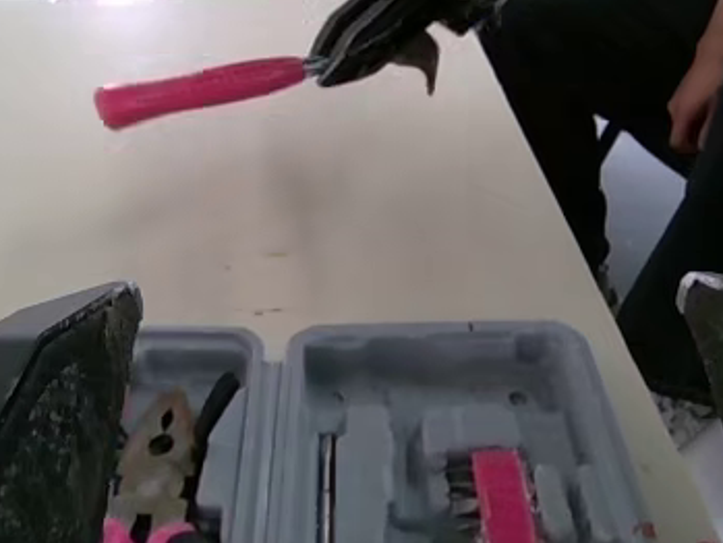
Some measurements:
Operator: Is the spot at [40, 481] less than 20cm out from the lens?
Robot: yes
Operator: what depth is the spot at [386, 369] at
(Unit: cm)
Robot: 31.6cm
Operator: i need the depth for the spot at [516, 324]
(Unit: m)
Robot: 0.315m
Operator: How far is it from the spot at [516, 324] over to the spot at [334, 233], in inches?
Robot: 4.9in
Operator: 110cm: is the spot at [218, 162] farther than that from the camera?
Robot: no
